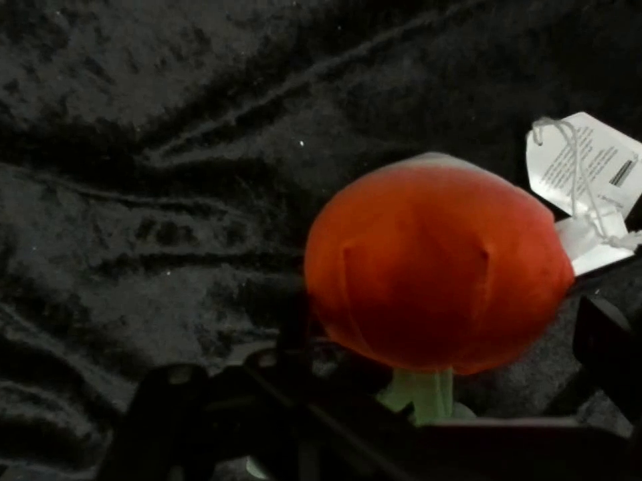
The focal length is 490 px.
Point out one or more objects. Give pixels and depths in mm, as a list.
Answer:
- plush red radish (440, 268): 129 mm

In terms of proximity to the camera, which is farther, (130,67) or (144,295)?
(144,295)

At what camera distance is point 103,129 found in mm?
195

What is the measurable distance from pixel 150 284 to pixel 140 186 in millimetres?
44

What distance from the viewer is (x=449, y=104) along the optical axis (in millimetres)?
180

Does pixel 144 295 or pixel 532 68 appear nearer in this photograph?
pixel 532 68

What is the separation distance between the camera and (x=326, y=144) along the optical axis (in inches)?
7.47

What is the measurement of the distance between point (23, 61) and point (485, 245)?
0.579ft

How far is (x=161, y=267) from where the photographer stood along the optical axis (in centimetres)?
21.6

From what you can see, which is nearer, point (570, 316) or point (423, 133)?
point (423, 133)

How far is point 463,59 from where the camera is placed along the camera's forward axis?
174mm

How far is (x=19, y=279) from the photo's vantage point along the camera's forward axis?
22.4 cm

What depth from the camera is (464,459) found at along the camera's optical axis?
0.075 meters

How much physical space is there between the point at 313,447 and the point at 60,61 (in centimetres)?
16.8

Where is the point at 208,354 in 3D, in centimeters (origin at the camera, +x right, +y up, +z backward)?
(-5.2, -5.3, -23.0)

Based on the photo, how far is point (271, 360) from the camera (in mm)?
115

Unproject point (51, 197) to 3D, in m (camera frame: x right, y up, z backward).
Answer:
(-0.109, 0.017, -0.207)
